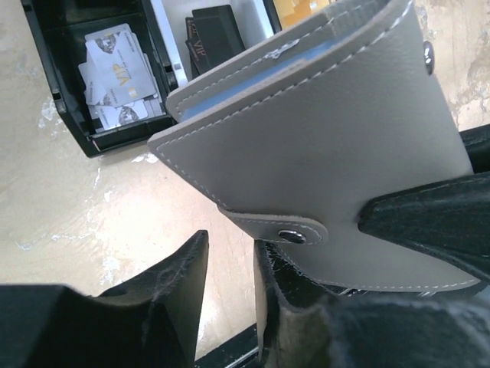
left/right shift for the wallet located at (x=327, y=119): Right by 25 mm
